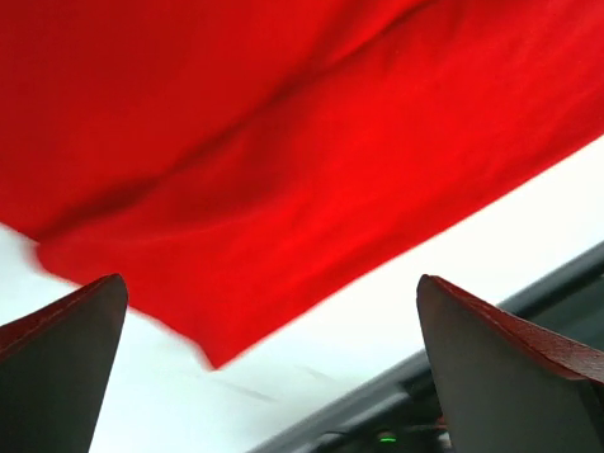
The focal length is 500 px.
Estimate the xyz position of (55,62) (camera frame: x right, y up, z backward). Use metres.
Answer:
(-0.081, 0.054, -0.156)

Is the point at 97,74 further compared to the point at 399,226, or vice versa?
the point at 399,226

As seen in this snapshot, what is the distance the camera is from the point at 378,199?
0.772 ft

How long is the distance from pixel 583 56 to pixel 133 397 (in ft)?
1.00

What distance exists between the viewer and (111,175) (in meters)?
0.19

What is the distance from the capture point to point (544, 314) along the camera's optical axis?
13.83 inches

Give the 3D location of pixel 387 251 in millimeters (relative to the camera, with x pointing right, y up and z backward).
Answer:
(43, -13, -259)

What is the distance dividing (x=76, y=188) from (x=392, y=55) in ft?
0.43

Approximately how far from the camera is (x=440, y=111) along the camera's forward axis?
0.683 ft

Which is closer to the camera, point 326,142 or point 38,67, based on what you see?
point 38,67

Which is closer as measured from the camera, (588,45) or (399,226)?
(588,45)

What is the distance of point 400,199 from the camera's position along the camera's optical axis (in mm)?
237

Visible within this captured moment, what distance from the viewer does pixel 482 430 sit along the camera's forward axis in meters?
0.10

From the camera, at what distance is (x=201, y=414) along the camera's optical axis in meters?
0.34

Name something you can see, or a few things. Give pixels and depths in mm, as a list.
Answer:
- t-shirt (246, 108): 186 mm

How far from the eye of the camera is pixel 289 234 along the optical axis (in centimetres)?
23.4

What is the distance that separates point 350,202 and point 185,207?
0.08 meters

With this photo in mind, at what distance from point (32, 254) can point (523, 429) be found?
0.662 ft
